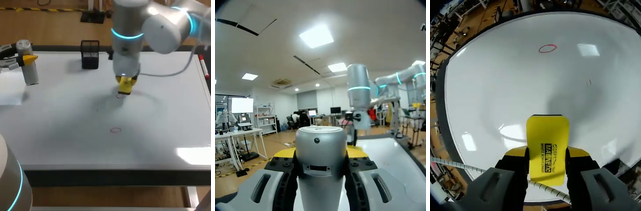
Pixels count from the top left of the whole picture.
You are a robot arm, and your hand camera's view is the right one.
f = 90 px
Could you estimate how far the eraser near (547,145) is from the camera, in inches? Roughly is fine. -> ~4 inches
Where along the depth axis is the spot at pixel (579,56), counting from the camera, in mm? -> ~164 millimetres
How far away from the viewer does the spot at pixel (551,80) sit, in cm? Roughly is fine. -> ~17 centimetres
